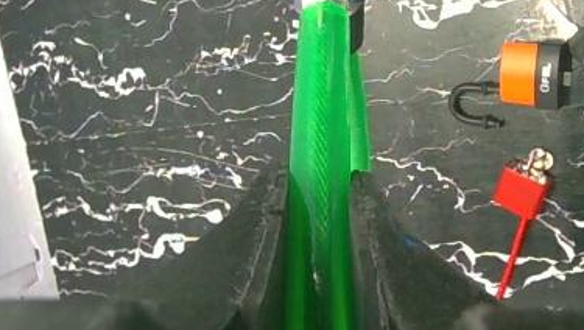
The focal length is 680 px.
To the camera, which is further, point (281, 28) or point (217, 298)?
point (281, 28)

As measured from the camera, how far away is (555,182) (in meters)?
0.48

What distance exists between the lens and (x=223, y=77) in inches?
24.04

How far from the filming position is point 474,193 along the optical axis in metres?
0.51

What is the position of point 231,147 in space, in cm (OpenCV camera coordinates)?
(-5.5, -1.8, 62.6)

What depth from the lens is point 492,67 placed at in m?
0.48

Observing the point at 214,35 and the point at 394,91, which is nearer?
the point at 394,91

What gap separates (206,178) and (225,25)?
14.8 centimetres

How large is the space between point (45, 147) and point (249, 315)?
73.8 cm

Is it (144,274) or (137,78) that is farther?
(144,274)

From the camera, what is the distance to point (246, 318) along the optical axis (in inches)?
2.76

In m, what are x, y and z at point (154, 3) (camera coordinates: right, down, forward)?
(-0.129, -0.152, 0.631)

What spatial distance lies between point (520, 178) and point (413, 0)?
0.15 metres

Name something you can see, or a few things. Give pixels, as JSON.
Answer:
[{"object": "green cable lock", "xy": [323, 111]}]

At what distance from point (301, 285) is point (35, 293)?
761 mm

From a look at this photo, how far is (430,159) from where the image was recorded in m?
0.53

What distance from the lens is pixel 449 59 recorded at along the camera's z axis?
497 millimetres

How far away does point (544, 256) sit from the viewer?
19.59 inches
